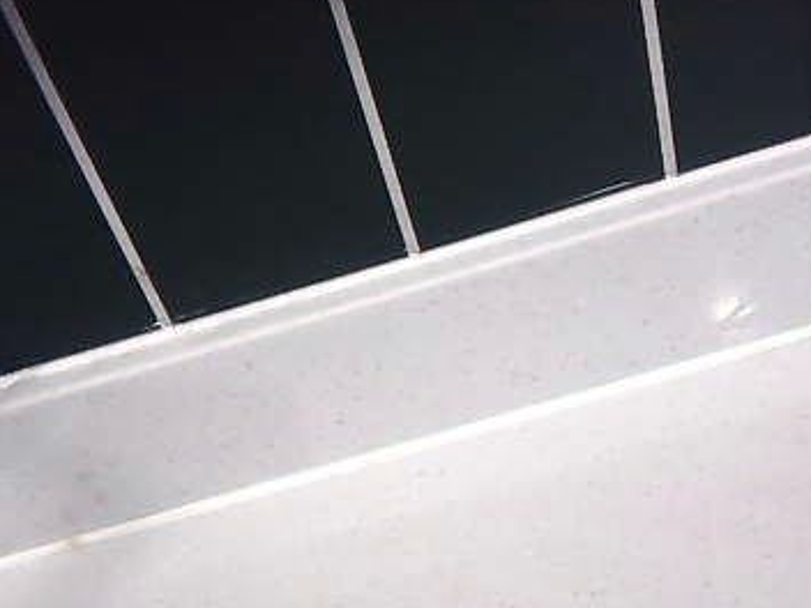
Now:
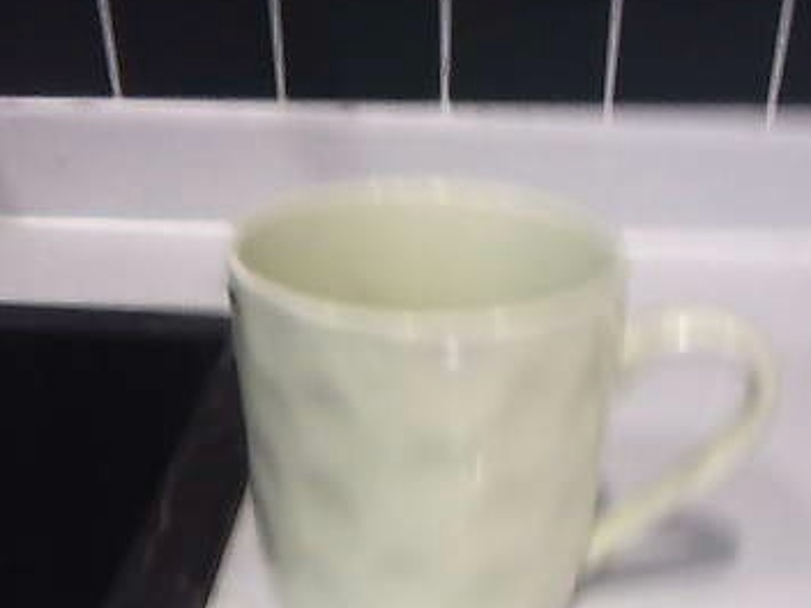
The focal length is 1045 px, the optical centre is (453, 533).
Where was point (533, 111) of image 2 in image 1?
[304, 300]
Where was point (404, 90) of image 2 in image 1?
[96, 335]
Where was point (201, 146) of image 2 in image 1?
out of view
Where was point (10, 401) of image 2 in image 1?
out of view
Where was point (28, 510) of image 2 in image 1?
out of view
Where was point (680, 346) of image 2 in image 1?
out of view
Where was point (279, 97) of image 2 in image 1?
out of view
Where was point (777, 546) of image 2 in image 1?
out of view
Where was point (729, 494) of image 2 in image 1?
out of view
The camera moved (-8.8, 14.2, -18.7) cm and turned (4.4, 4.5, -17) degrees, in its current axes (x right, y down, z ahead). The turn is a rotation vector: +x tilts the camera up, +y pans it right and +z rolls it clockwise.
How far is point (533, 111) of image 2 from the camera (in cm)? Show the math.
Same point in image 1: (304, 300)
Lens distortion: small
Without the rotation = (304, 300) rotated by (-4.4, -4.5, 17) degrees = (286, 335)
Shift in x = 286 − 533 = -247 px
Pixels from centre = 286 − 453 = -167 px
Depth = (focal length × move right − pixels from centre × move ahead) / shift = (1045 × (-8.8) − (-167) × (-18.7)) / (-247) = (-9196 − 3122.9) / (-247) = -12318.9 / (-247) = 49.9 cm
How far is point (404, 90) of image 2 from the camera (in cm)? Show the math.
Same point in image 1: (96, 335)
Lens distortion: small
Without the rotation = (96, 335) rotated by (-4.4, -4.5, 17) degrees = (73, 303)
Shift in x = 73 − 404 = -331 px
Pixels from centre = 73 − 453 = -380 px
Depth = (focal length × move right − pixels from centre × move ahead) / shift = (1045 × (-8.8) − (-380) × (-18.7)) / (-331) = (-9196 − 7106) / (-331) = -16302 / (-331) = 49.3 cm
